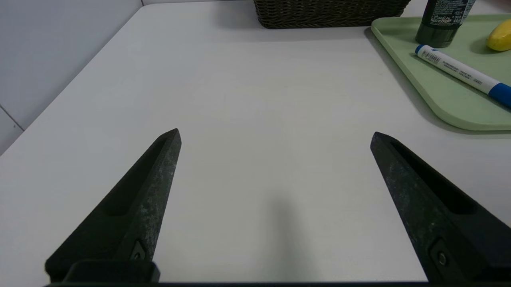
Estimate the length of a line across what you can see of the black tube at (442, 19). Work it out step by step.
True size: about 4.8 cm
Edge pixels: (424, 13), (459, 26)
Size in pixels = sqrt((459 - 424)^2 + (26 - 13)^2) = 37 px
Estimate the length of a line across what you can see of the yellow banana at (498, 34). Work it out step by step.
True size: about 3.2 cm
Edge pixels: (498, 25), (498, 50)
Size in pixels = 50 - 25 = 25 px
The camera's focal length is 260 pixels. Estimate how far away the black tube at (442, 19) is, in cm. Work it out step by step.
Distance = focal length * true size / size in pixels = 260 * 4.8 / 37 = 33.7 cm
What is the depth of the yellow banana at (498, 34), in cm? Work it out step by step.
Distance = focal length * true size / size in pixels = 260 * 3.2 / 25 = 33.3 cm
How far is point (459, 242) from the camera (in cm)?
6.8
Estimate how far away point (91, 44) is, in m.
0.392
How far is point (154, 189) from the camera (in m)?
0.087
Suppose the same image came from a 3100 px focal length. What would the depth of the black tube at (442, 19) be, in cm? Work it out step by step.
Distance = focal length * true size / size in pixels = 3100 * 4.8 / 37 = 402.2 cm
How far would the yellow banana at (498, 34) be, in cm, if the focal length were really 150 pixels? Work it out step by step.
Distance = focal length * true size / size in pixels = 150 * 3.2 / 25 = 19.2 cm
